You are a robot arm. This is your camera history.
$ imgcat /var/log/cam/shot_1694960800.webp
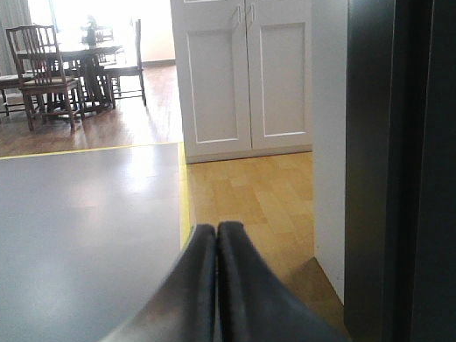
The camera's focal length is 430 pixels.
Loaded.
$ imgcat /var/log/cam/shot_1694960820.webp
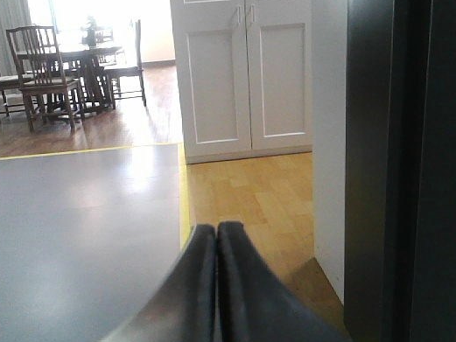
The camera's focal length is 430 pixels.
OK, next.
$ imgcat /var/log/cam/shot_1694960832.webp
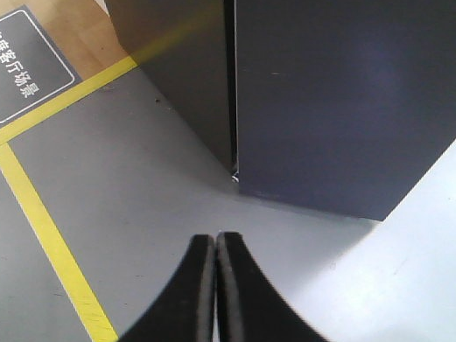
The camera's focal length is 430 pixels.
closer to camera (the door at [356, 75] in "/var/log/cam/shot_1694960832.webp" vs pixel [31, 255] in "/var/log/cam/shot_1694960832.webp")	the door at [356, 75] in "/var/log/cam/shot_1694960832.webp"
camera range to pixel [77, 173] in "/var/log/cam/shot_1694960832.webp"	1.2 m
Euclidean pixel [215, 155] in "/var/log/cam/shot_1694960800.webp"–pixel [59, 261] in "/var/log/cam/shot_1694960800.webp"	1.2 m
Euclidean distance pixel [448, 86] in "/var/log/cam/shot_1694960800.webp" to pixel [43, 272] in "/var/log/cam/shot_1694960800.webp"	1.9 m
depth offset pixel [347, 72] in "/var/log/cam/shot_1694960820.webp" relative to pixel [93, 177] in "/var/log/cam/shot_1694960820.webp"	-1.8 m
